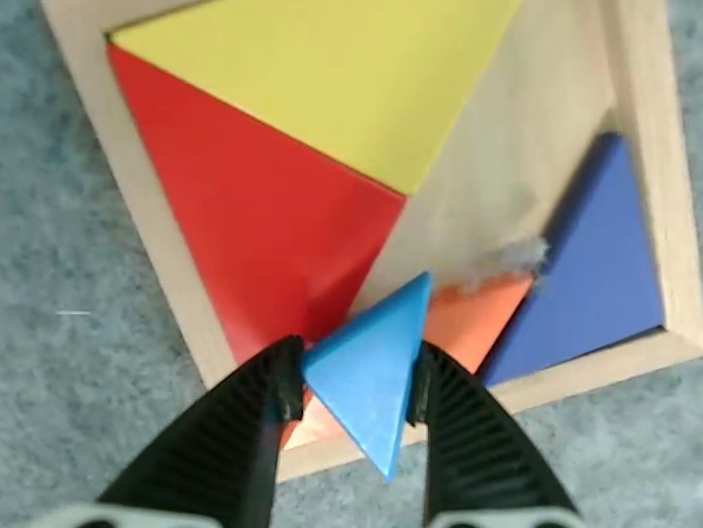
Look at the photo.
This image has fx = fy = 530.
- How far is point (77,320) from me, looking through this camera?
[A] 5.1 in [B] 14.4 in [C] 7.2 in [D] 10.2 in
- A
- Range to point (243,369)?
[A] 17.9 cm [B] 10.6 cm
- B
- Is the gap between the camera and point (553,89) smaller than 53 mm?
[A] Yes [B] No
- B
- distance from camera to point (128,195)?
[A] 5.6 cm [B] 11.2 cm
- B
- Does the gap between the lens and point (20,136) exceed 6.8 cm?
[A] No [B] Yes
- B
